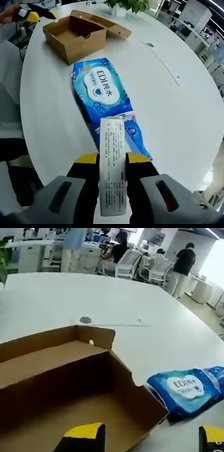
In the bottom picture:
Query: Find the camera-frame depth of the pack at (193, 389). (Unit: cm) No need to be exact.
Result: roughly 32 cm
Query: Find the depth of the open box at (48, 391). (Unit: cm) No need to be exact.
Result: roughly 25 cm
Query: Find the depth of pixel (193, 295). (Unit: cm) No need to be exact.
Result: roughly 370 cm
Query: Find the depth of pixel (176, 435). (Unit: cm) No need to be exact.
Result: roughly 26 cm
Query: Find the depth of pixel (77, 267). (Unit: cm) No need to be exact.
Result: roughly 255 cm
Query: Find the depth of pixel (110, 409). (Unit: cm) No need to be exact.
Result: roughly 28 cm
